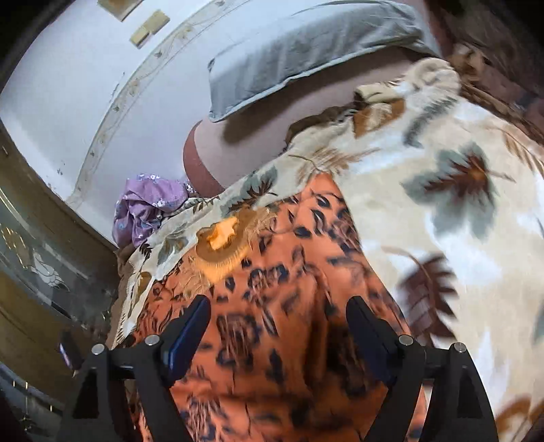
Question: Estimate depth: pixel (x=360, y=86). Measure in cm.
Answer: 33.6 centimetres

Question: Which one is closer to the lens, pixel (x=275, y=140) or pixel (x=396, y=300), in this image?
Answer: Pixel (x=396, y=300)

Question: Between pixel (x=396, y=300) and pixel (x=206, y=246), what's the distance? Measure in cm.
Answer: 33.7 centimetres

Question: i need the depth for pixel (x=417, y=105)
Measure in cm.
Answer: 27.7 centimetres

